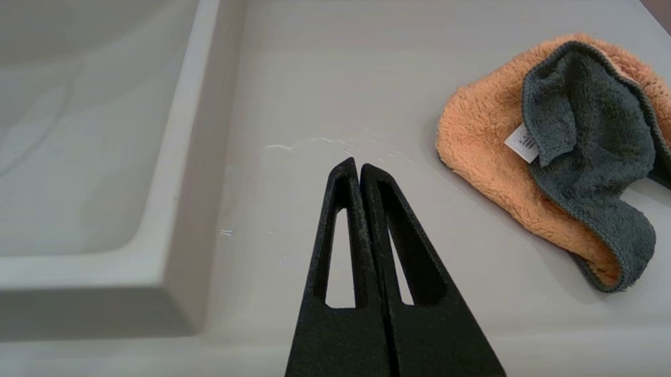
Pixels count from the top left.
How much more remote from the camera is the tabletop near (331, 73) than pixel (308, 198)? Approximately 0.057 metres.
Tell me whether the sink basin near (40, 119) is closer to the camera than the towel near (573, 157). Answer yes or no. no
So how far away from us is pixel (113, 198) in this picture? 0.286 metres or so.
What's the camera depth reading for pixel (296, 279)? The depth is 0.229 metres.
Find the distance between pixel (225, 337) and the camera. Somewhere near 0.212 metres.
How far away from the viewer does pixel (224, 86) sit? It's about 0.285 metres away.
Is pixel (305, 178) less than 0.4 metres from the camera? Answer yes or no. yes
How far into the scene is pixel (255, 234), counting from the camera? About 0.244 metres.
